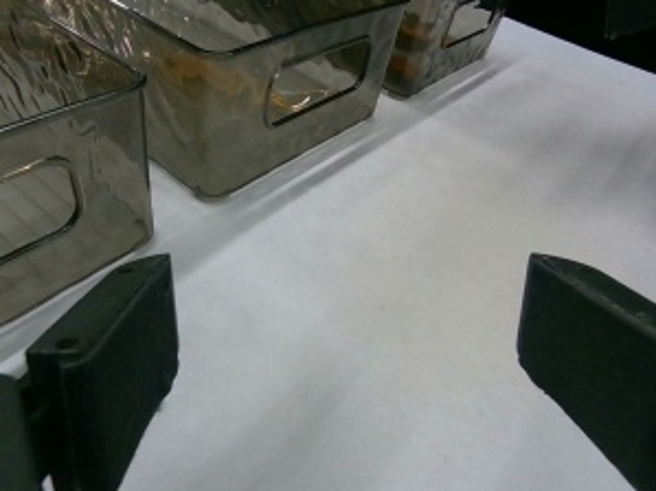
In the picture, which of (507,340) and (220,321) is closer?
(220,321)

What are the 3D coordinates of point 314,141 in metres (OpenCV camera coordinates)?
(-0.008, -0.061, 0.280)

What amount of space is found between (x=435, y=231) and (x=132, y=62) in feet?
0.553

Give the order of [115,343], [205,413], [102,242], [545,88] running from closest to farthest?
[115,343]
[205,413]
[102,242]
[545,88]

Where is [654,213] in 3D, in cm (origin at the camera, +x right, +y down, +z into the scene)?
(20.4, -2.0, 30.4)

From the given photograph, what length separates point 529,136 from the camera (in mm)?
348

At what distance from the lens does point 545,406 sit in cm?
18.9

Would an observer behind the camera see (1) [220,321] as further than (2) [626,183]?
No

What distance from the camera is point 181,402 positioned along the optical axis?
0.162m

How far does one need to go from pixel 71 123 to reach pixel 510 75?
1.254ft

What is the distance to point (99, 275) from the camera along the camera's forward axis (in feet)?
0.625

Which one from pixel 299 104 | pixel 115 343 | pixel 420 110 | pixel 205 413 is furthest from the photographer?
pixel 420 110

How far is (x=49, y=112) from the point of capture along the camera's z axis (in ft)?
0.451

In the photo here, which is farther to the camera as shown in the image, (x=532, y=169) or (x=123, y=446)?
(x=532, y=169)

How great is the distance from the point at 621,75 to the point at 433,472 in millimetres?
465

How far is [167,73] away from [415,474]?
184 mm

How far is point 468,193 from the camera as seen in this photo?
28.3 centimetres

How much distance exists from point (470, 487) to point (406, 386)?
40 mm

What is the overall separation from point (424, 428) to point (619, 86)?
1.376ft

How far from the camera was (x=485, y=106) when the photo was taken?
0.370 metres

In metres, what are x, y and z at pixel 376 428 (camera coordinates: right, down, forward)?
(0.017, 0.065, 0.169)

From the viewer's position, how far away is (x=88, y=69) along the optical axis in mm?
181

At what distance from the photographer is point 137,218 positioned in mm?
195
